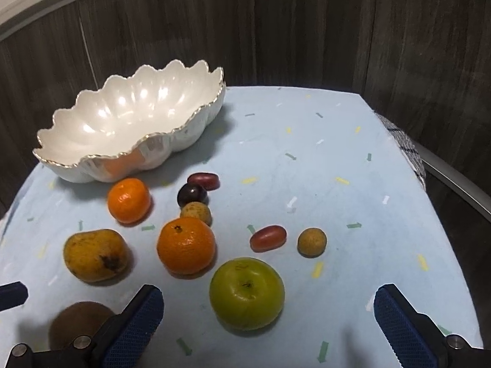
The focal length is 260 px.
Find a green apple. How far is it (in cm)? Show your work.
Pixel: (247, 293)
Edges: (210, 301), (283, 286)
Size in pixels = sqrt((283 - 210)^2 + (301 - 286)^2) = 75 px
Real size ≈ 4.6 cm
Distance = focal length * real size / size in pixels = 260 * 4.6 / 75 = 15.9 cm
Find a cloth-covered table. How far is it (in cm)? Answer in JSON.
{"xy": [307, 156], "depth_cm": 29.4}
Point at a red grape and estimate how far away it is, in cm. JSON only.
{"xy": [269, 238], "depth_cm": 20.7}
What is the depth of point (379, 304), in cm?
10.1
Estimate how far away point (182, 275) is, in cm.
19.8
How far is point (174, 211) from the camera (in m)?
0.24
